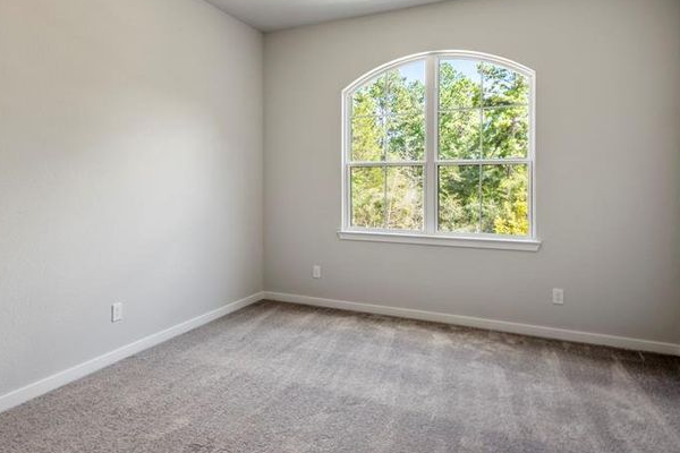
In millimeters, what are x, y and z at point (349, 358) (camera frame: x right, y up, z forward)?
(53, -954, 3481)

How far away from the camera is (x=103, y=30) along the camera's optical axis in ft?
9.56

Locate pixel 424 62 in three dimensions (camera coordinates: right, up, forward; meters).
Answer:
(0.79, 1.56, 4.28)

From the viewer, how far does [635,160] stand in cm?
365

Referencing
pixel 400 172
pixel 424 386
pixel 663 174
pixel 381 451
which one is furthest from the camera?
pixel 400 172

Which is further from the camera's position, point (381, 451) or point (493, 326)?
point (493, 326)

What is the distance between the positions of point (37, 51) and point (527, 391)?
143 inches

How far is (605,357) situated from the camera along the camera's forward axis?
142 inches

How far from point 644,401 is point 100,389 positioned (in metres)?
3.24

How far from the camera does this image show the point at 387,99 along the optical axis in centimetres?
447

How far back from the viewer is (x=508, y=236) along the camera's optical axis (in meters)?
4.12

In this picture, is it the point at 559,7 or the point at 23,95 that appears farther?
the point at 559,7

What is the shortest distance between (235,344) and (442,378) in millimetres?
1583

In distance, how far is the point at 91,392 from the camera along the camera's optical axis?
109 inches

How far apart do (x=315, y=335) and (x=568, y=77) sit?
2.97 m

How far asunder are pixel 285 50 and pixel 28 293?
3388 millimetres

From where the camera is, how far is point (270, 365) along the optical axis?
10.9ft

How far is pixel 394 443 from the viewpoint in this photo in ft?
7.87

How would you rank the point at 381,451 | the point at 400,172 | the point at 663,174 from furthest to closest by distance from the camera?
the point at 400,172 > the point at 663,174 > the point at 381,451

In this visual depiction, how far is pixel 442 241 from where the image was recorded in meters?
4.30

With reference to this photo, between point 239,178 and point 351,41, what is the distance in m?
1.79

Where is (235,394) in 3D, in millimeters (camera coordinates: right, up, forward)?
(-651, -1012, 2846)
